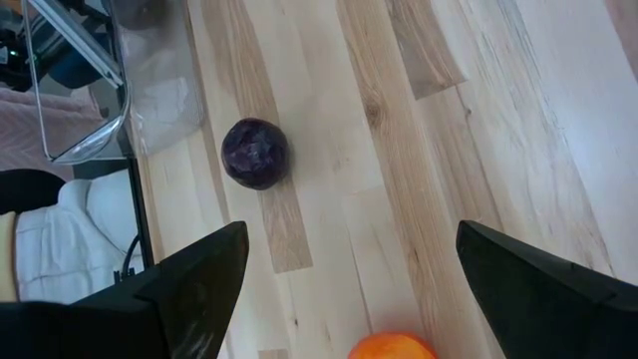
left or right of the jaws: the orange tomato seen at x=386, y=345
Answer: right
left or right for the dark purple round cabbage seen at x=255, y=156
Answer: left
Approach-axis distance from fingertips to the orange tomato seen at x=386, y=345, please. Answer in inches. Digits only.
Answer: 3
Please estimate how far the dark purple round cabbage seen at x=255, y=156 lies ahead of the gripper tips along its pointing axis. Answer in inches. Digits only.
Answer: 7
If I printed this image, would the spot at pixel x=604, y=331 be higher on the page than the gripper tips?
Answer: no
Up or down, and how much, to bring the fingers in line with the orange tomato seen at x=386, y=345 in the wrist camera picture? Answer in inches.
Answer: 5 down
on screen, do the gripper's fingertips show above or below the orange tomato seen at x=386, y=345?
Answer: above
